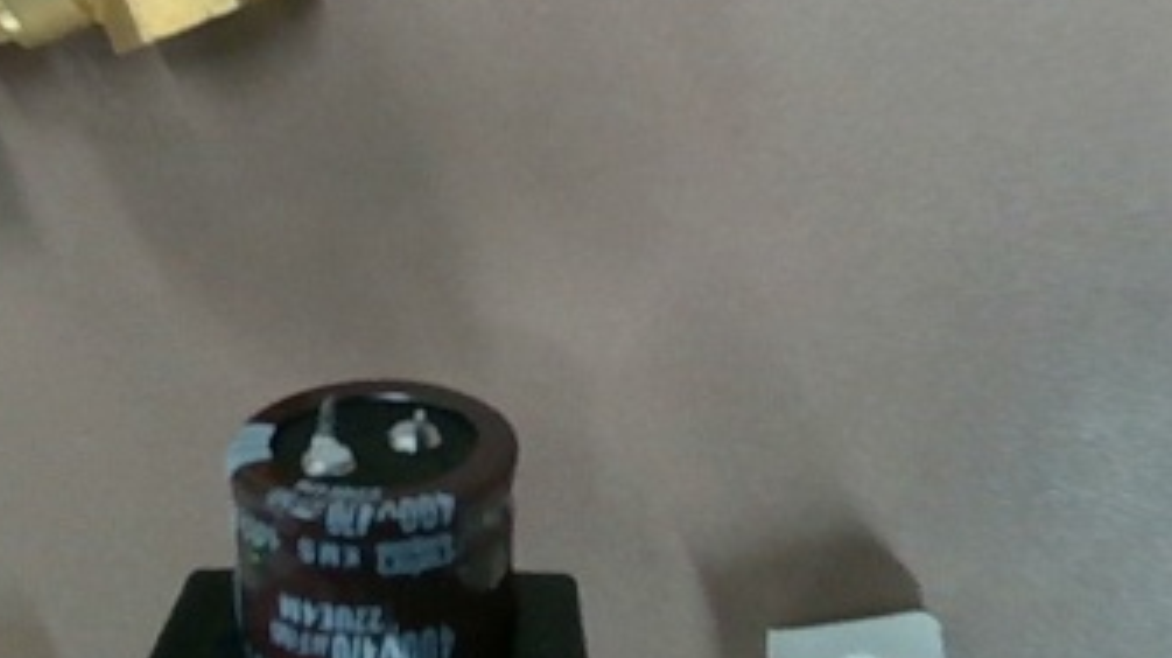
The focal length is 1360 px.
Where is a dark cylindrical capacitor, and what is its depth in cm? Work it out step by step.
Position in the image: (369, 484)
Edges: (246, 635), (509, 635)
Size in pixels = 509 - 246 = 263 px
Real size ≈ 2.8 cm
Depth = focal length * real size / size in pixels = 1360 * 2.8 / 263 = 14.5 cm
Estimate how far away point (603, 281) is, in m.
0.198
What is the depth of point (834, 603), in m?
0.205
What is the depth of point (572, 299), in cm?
20.0
